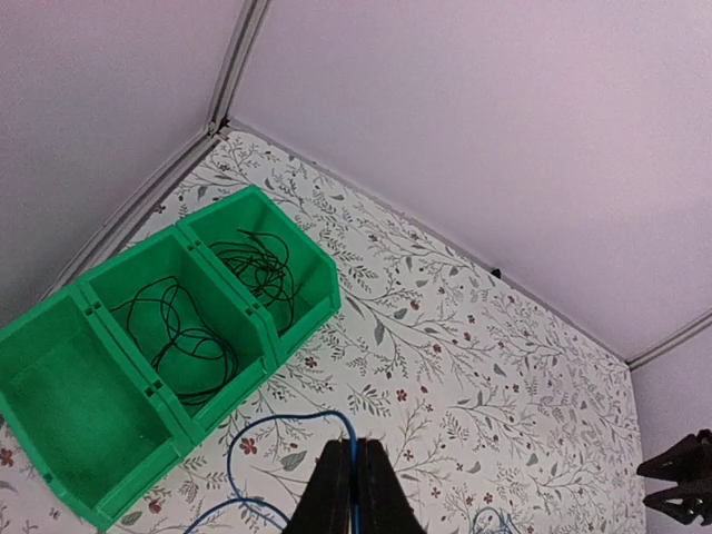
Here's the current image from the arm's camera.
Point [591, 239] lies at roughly 64 centimetres from the camera.
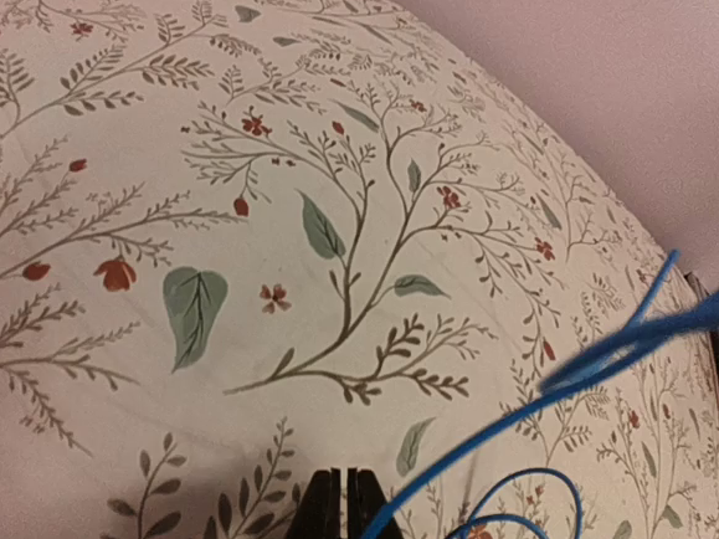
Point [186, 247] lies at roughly 13 centimetres from the camera.
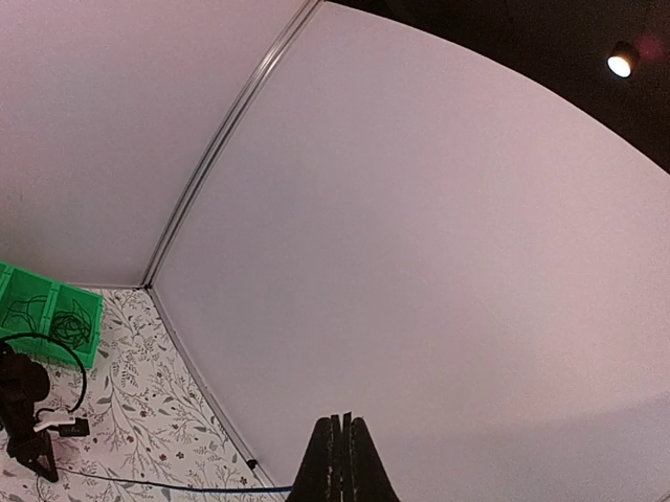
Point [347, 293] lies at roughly 64 centimetres from the camera.
